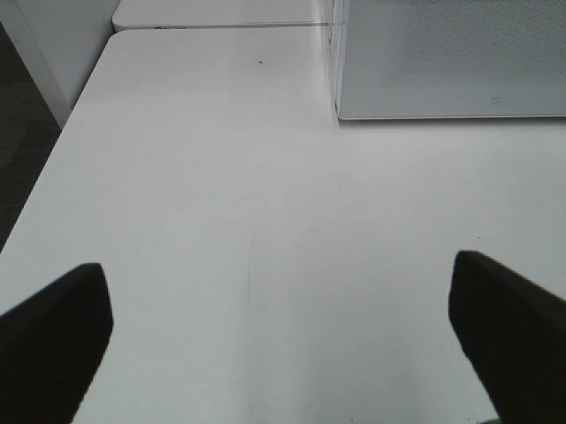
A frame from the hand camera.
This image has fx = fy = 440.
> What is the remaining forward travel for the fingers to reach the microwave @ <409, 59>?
around 0.37 m
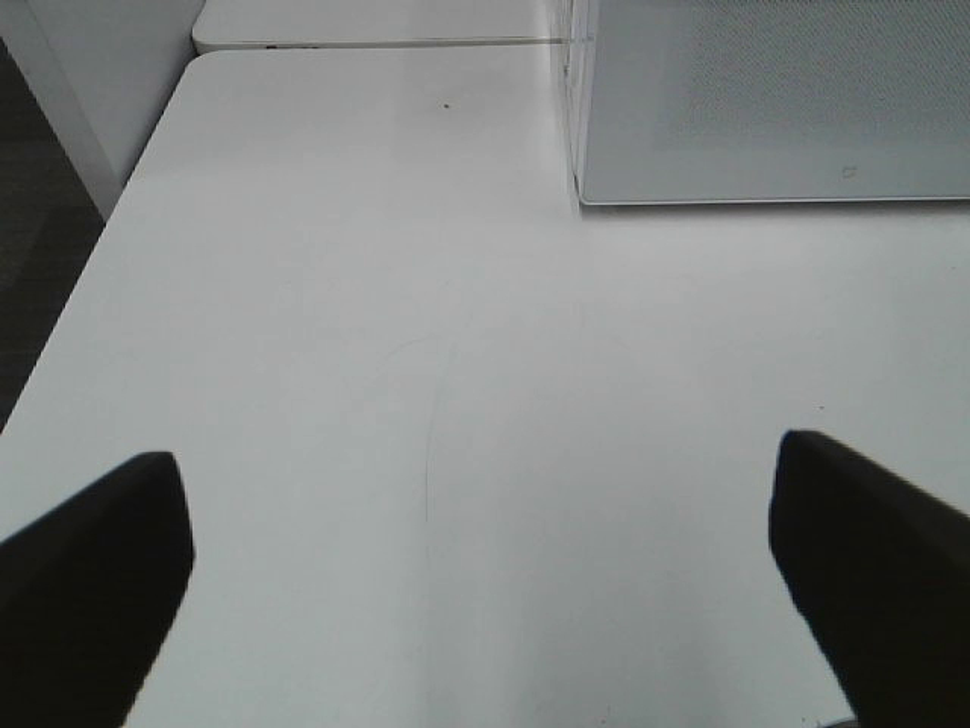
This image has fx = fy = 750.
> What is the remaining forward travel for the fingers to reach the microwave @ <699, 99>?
around 0.37 m
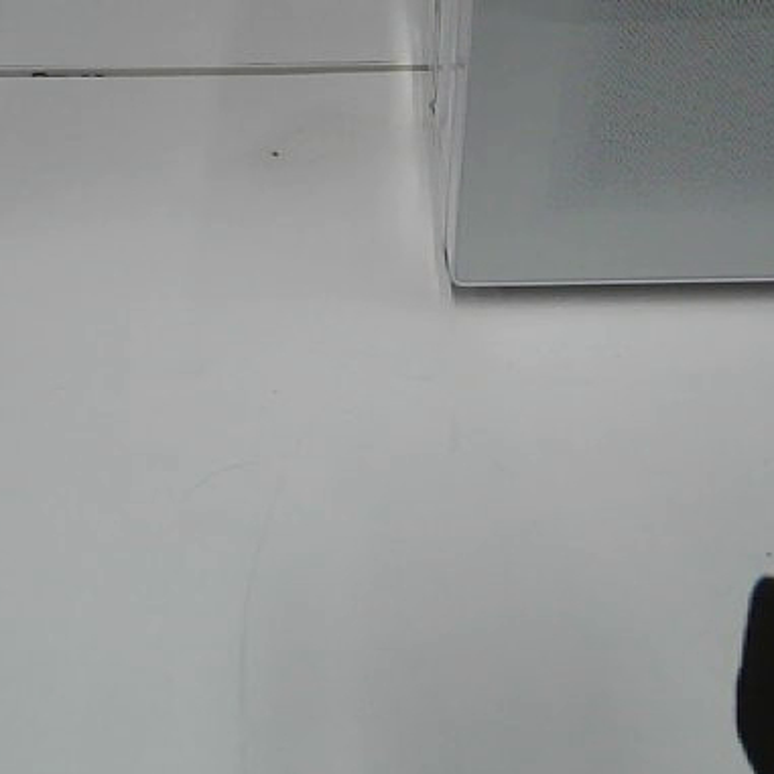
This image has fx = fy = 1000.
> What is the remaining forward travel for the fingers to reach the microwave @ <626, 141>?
around 0.38 m
